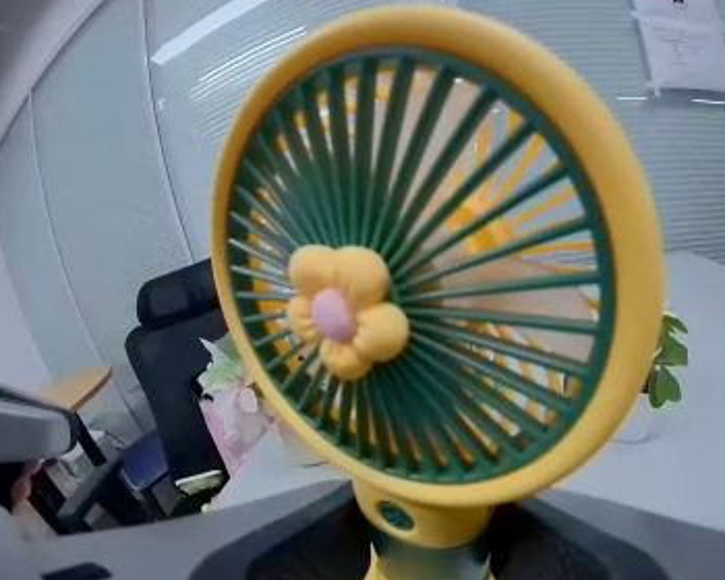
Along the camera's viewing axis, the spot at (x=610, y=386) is 1.4 inches out.
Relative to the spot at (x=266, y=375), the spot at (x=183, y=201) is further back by 41.8 inches.
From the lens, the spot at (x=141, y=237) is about 49.1 inches away.
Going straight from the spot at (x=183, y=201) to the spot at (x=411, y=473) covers 52.6 inches.
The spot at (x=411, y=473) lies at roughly 2.3 inches from the camera.
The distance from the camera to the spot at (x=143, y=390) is 35.5 inches.
